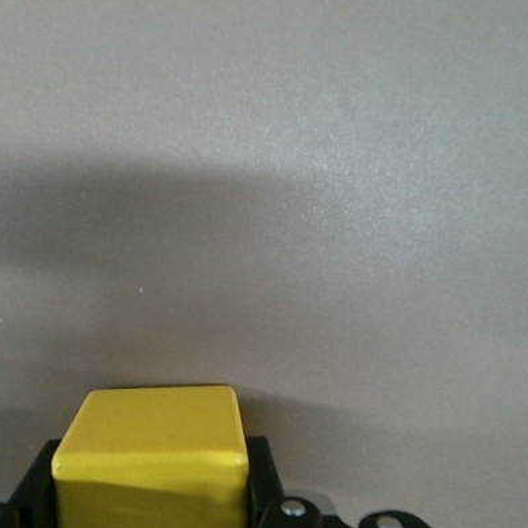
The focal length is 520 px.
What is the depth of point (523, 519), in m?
0.177
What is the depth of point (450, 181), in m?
0.163
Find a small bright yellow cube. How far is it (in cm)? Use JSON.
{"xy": [150, 463], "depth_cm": 13.0}
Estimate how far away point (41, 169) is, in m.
0.169
